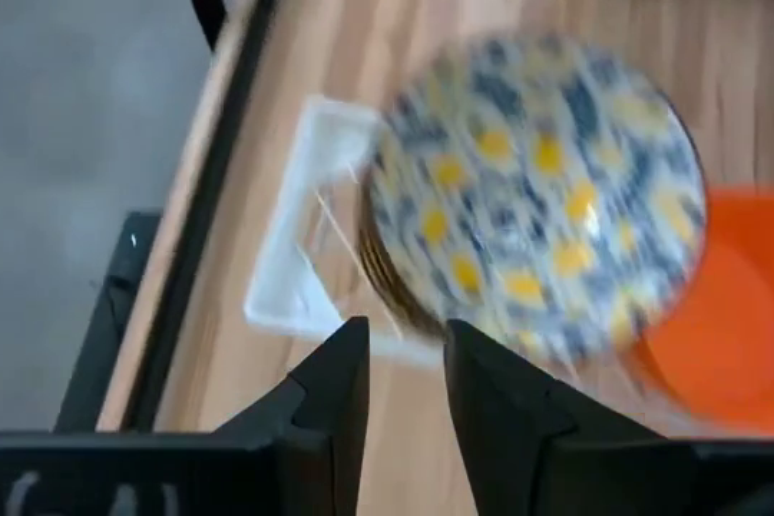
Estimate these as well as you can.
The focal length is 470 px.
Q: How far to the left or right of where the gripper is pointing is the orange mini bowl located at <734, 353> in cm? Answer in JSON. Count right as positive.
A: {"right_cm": 20.0}
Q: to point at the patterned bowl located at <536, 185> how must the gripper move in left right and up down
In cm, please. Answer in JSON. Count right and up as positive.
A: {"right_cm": 6.0, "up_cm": 1.8}
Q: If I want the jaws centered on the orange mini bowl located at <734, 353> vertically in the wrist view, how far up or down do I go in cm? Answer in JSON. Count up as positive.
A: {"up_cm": -8.6}
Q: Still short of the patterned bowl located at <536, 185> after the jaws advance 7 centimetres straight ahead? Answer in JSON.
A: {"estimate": true}
